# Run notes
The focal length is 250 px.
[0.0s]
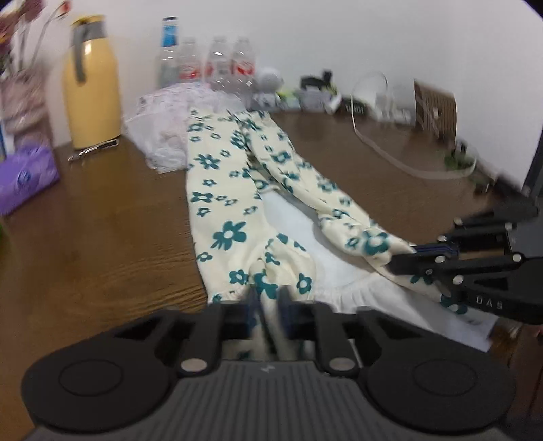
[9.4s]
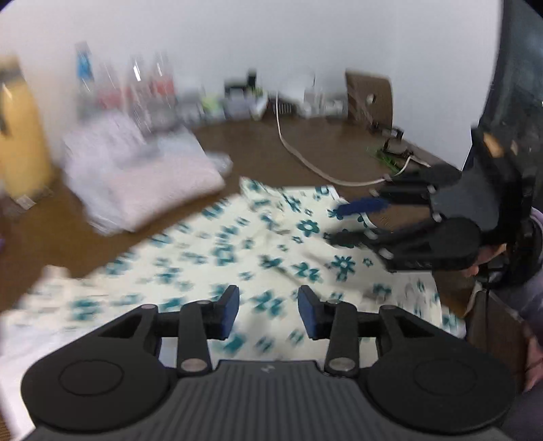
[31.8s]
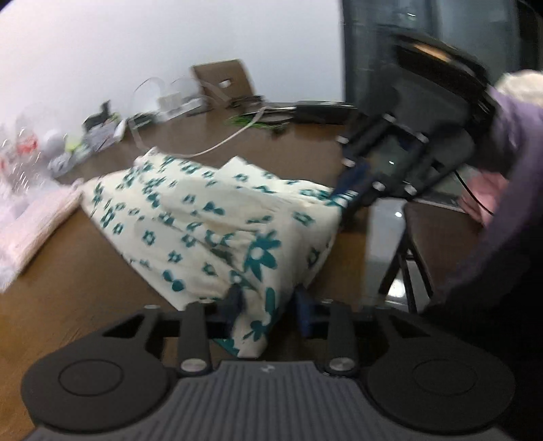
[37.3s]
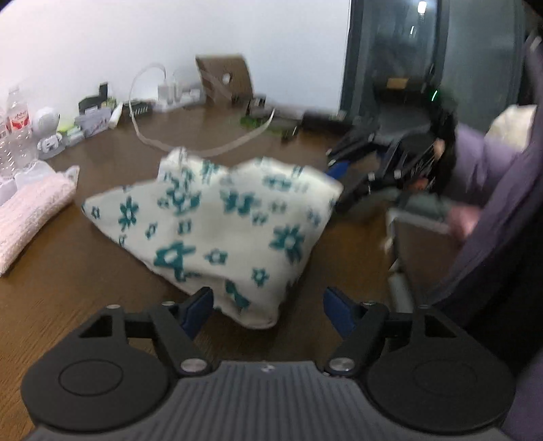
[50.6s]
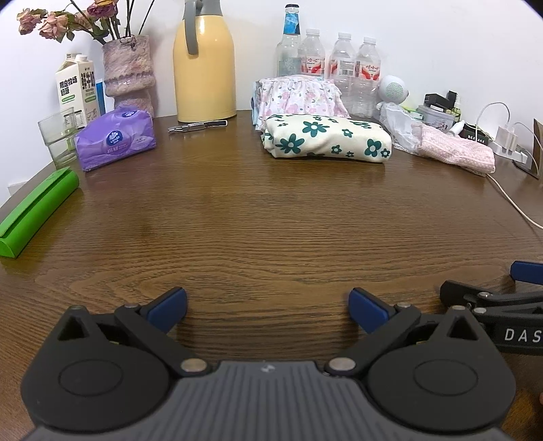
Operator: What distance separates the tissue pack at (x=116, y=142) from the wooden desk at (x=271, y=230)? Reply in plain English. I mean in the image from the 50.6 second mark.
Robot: Estimated: 29.1 centimetres.
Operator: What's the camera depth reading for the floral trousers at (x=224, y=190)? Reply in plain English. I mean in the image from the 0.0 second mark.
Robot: Depth: 25.6 centimetres.
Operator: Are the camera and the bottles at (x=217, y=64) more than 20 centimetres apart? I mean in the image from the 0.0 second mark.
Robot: Yes.
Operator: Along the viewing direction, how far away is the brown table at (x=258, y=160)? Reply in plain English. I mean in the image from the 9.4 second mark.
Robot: 51.4 centimetres.
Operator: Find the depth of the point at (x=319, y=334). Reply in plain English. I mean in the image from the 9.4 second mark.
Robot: I'd say 9.7 centimetres.
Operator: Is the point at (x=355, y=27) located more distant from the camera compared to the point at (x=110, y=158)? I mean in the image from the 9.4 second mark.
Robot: Yes.
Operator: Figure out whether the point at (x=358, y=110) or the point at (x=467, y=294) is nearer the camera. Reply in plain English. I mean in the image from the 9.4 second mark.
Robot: Looks like the point at (x=467, y=294).
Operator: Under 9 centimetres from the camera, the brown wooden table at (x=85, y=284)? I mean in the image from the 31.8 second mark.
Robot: No.
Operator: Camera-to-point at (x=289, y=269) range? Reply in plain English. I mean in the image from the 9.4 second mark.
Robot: The camera is 28.6 centimetres from the point at (x=289, y=269).
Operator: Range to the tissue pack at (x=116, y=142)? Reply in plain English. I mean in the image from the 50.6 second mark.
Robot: Its depth is about 31.7 centimetres.
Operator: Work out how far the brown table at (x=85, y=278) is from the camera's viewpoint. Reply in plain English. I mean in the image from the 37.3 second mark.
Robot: Its depth is about 19.5 centimetres.
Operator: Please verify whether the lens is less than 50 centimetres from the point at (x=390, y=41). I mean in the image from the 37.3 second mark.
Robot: No.
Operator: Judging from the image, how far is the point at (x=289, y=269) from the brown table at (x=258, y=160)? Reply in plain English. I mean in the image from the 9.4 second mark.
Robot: Approximately 29.8 centimetres.
